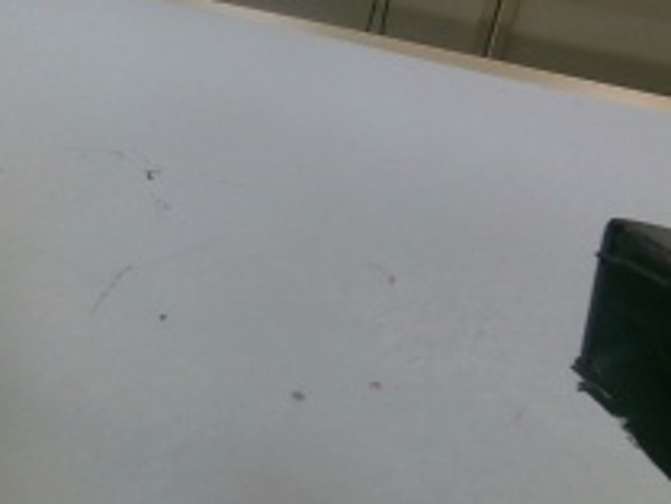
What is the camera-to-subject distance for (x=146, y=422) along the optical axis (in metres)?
0.168

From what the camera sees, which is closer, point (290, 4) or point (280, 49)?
point (280, 49)

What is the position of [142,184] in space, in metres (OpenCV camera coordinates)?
(-0.074, -0.026, 0.261)

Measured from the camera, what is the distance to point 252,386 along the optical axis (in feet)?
0.608

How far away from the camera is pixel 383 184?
29.0 centimetres

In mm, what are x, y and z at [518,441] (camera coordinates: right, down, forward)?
(44, 46, 187)

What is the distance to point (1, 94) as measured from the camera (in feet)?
1.018

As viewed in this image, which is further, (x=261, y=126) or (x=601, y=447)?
(x=261, y=126)

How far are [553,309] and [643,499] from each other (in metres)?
0.069

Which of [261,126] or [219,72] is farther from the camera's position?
[219,72]

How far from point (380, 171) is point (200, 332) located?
5.09 inches

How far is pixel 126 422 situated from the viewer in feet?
0.549

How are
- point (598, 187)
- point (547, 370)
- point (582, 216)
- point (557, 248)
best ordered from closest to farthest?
point (547, 370)
point (557, 248)
point (582, 216)
point (598, 187)

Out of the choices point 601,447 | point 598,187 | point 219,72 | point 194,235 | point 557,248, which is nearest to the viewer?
point 601,447

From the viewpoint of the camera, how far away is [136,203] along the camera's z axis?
0.816 feet

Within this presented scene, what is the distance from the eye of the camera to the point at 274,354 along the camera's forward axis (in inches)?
7.75

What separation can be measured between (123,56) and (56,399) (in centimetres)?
25.9

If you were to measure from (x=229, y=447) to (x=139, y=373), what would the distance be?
3.3 centimetres

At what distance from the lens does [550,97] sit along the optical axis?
40.2 centimetres

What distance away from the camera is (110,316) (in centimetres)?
19.7

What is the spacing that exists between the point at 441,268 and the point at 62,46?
0.261m

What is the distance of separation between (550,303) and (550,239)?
0.042 meters

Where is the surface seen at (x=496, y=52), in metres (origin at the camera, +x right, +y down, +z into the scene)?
(0.324, -0.413, 1.500)
